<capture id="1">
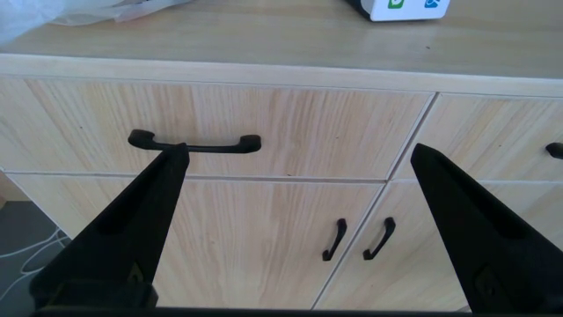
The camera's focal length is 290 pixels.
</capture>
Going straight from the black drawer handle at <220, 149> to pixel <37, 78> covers 15.7 centimeters.
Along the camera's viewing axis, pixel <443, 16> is 31.0 centimeters out.
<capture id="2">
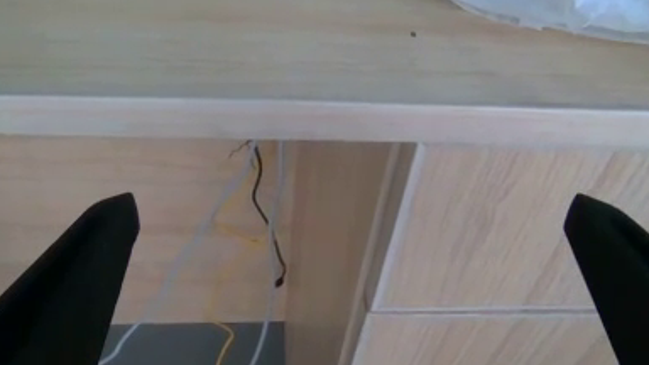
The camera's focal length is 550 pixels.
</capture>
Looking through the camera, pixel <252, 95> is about 21.8 centimeters away.
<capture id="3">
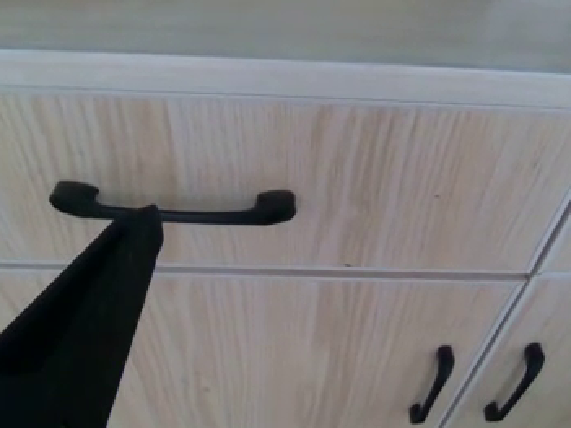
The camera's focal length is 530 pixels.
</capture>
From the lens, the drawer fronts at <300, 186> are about 28.6 centimeters away.
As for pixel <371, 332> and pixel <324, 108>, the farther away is pixel <371, 332>.
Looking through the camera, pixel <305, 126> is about 25.9 centimeters away.
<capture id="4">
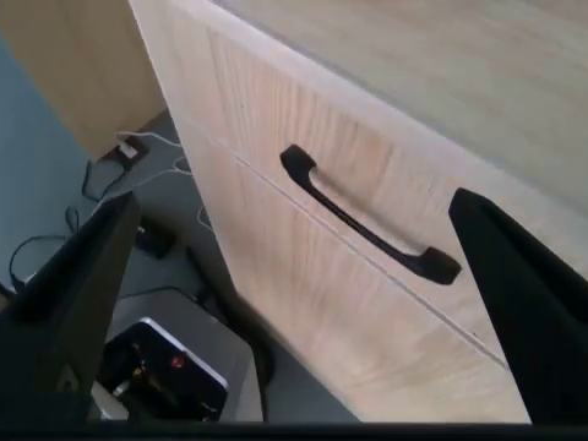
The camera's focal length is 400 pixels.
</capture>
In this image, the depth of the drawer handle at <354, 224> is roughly 28.9 centimeters.
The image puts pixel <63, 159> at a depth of 128.6 centimeters.
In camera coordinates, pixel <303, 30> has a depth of 22.0 centimeters.
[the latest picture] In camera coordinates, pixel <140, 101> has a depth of 129.4 centimeters.
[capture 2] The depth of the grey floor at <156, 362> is 109.3 centimeters.
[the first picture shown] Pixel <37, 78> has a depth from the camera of 22.9 centimeters.
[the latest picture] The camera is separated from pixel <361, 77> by 20.9 centimeters.
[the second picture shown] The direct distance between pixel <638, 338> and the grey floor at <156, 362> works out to 112.3 centimeters.
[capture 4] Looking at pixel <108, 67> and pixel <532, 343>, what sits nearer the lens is pixel <532, 343>.
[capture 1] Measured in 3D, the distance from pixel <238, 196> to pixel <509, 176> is 34.2 centimeters.
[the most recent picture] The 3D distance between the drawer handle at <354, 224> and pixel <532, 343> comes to 20.0 centimeters.
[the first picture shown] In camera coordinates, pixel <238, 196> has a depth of 35.7 centimeters.
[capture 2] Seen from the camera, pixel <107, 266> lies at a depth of 10.7 centimeters.
